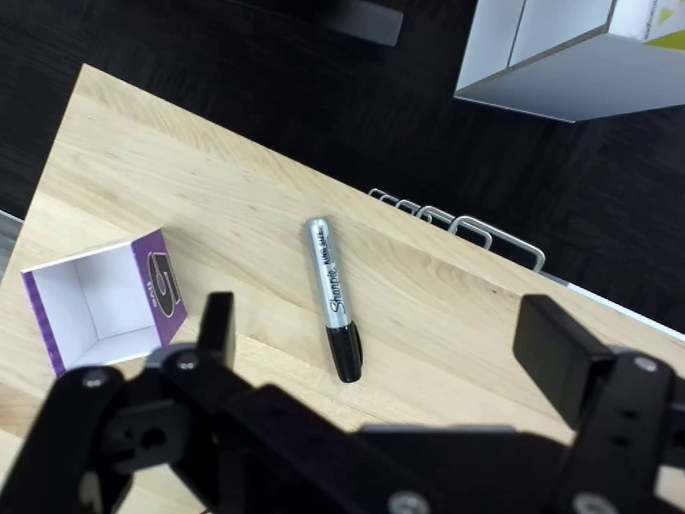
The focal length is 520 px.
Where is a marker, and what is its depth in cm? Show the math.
Location: (332, 285)
Endpoints: (313, 219), (354, 381)
Size in pixels = √((354 - 313)² + (381 - 219)²) = 167 px
Physical size ≈ 13.7 cm
Depth = focal length · physical size / size in pixels = 520 · 13.7 / 167 = 42.7 cm
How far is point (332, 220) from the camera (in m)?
0.429
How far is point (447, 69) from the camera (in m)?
1.241
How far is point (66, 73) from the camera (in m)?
1.271
